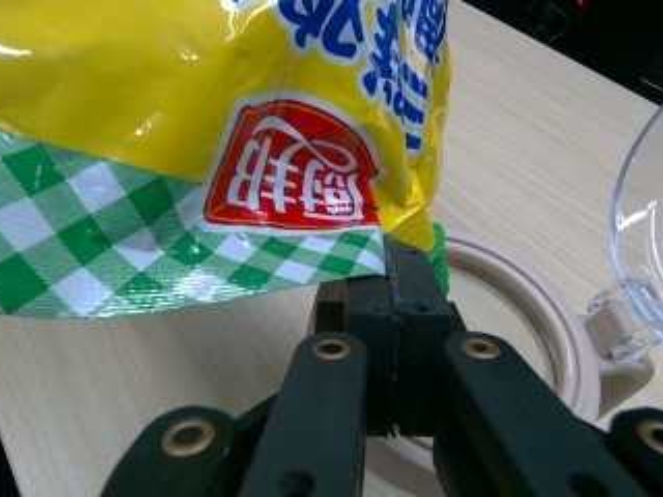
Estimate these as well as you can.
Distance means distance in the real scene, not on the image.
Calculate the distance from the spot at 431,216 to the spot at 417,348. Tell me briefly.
~22.4 centimetres
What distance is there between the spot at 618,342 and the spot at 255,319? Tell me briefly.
Estimated: 15.4 centimetres.
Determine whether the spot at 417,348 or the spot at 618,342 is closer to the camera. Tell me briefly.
The spot at 417,348 sits closer.
